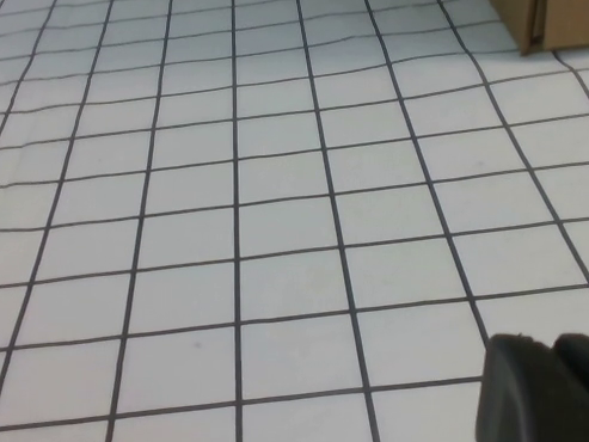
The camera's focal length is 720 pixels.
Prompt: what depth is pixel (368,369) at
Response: 0.256 m

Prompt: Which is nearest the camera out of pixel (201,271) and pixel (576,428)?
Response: pixel (576,428)

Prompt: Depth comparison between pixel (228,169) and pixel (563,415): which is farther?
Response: pixel (228,169)

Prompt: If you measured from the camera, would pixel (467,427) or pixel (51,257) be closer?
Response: pixel (467,427)

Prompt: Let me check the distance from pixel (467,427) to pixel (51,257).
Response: 0.186 m

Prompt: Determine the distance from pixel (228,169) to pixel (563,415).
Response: 0.277 m

